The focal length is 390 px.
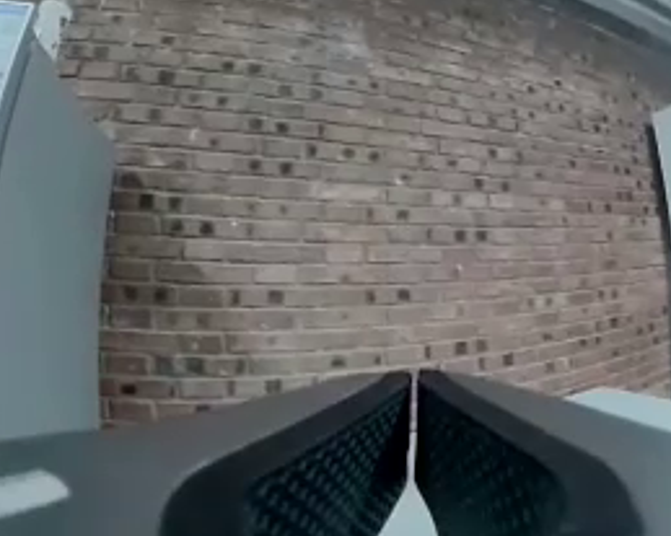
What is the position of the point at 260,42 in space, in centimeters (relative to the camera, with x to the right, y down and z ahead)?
(-24.8, -65.7, 105.0)

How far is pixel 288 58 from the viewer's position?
106.5cm

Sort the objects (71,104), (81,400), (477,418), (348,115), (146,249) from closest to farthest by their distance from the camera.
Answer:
(477,418) < (71,104) < (81,400) < (146,249) < (348,115)

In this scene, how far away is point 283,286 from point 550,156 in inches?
41.20

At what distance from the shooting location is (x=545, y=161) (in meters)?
1.251

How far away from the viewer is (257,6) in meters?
1.048

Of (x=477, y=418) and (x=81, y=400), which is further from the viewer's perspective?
(x=81, y=400)

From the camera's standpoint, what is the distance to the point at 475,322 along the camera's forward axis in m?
1.164

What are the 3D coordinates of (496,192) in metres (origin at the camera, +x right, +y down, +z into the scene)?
(0.529, -0.238, 1.200)

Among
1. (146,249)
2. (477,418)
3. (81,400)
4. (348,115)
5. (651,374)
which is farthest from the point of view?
(651,374)

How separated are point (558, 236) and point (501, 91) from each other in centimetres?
57.6

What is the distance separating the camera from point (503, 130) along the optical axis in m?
1.218

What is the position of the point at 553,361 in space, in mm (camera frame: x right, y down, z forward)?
(724, 347, 1220)

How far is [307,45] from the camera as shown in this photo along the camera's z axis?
1079mm

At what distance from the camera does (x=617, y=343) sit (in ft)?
4.230

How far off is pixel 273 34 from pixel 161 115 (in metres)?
0.409

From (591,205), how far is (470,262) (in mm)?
618

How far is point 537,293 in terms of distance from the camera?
3.991 ft

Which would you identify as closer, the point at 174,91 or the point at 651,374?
the point at 174,91

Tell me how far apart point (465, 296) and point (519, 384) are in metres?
0.359

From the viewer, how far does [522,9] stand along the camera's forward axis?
4.179 feet

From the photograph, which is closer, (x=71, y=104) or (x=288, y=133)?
(x=71, y=104)

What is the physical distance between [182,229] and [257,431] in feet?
3.270
